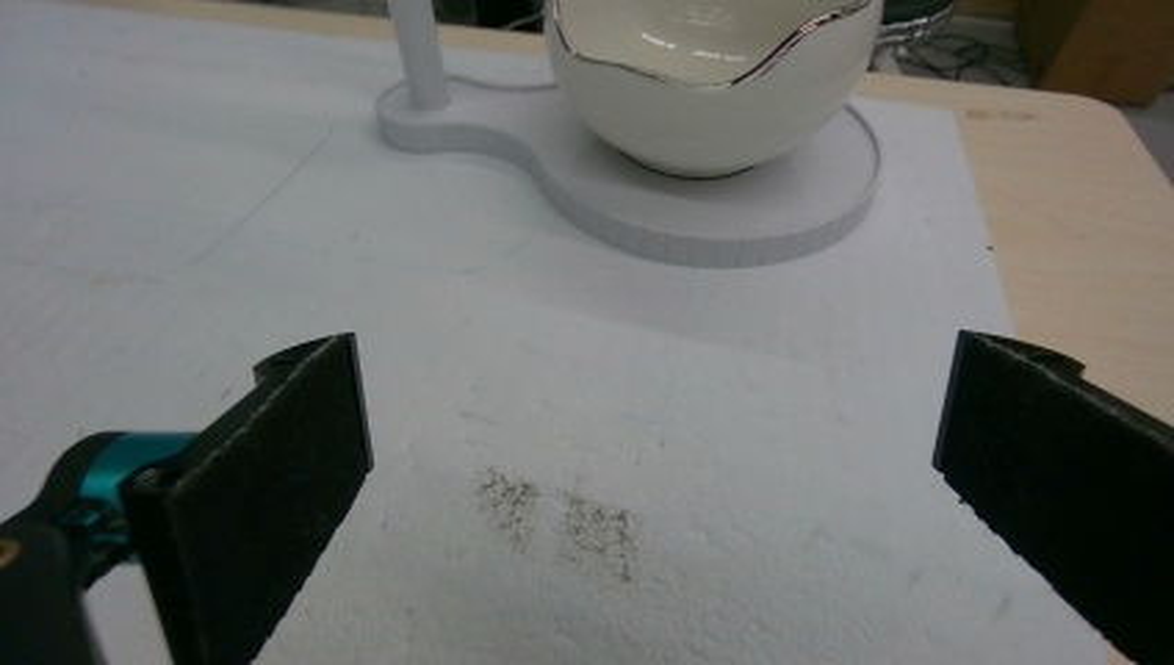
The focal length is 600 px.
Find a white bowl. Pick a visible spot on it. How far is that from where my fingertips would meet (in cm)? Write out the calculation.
Where the fingertips would meet: pixel (633, 367), depth ≈ 11.2 cm
White bowl: pixel (699, 90), depth ≈ 21.2 cm
Forward = object depth − fingertip depth = 21.2 − 11.2 = 10.0 cm
Right of the fingertips ≈ 3.1 cm
Down from the fingertips ≈ -9.2 cm
Total distance = √(forward² + right² + down²) = √(10.0² + 3.1² + (-9.2)²) = 13.9 cm
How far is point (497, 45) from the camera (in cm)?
43.6
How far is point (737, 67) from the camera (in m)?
0.29
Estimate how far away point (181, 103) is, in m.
0.35
